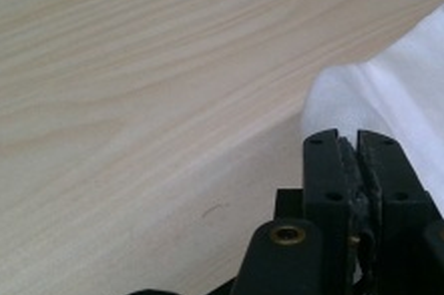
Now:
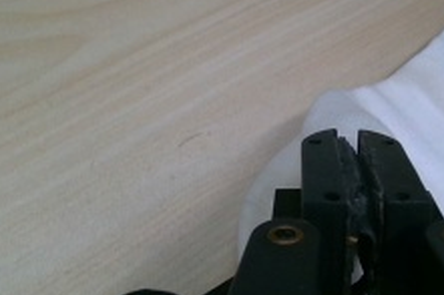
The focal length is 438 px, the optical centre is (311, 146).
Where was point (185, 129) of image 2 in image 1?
[208, 201]
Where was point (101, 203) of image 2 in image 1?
[140, 268]
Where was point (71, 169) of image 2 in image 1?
[115, 239]
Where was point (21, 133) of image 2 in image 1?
[74, 208]
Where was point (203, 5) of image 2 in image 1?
[221, 87]
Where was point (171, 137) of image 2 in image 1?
[196, 209]
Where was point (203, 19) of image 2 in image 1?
[221, 100]
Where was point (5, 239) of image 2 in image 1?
out of view
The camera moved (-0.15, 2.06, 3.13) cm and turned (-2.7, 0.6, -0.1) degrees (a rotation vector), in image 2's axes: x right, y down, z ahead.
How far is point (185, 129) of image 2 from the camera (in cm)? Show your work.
Match in image 1: (208, 201)
Lens distortion: small
Without the rotation = (208, 201) rotated by (2.7, -0.6, 0.1) degrees = (204, 180)
Parallax in y = 180 − 129 = 51 px
Pixels from centre = 180 − 146 = 34 px
Depth = (focal length × move down − pixels from centre × move ahead) / parallax = (438 × 2.06 − 34 × 3.13) / 51 = (902.28 − 106.42) / 51 = 795.86 / 51 = 15.6 cm
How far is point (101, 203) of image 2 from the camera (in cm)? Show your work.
Match in image 1: (140, 268)
Lens distortion: small
Without the rotation = (140, 268) rotated by (2.7, -0.6, 0.1) degrees = (137, 246)
Parallax in y = 246 − 203 = 43 px
Pixels from centre = 246 − 146 = 100 px
Depth = (focal length × move down − pixels from centre × move ahead) / parallax = (438 × 2.06 − 100 × 3.13) / 43 = (902.28 − 313) / 43 = 589.28 / 43 = 13.7 cm
